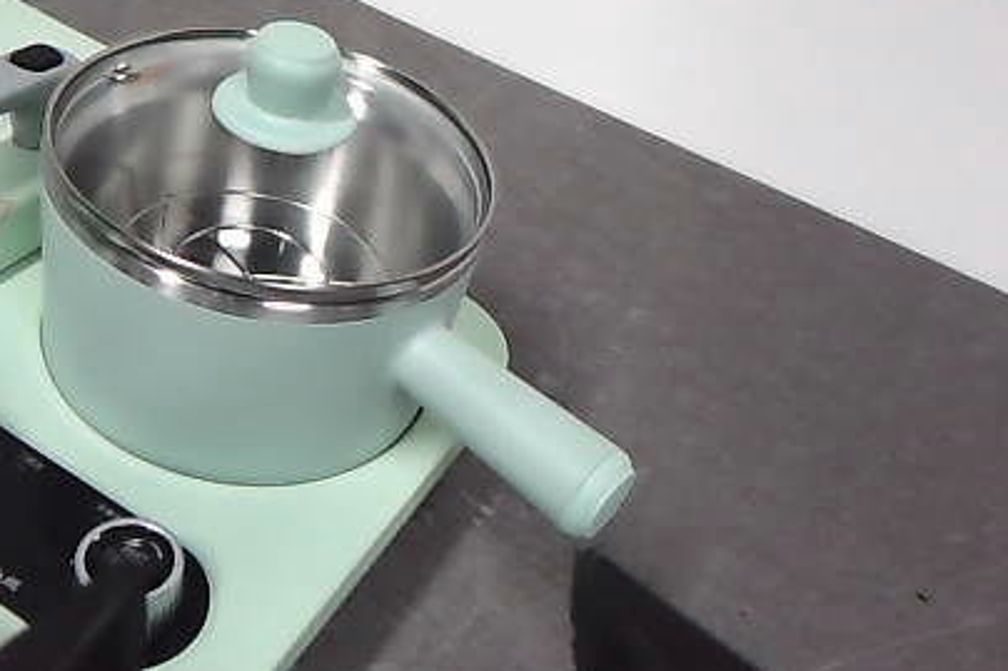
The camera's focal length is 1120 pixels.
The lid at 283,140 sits 36.3 centimetres from the camera.
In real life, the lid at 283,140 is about 15.3 centimetres long.
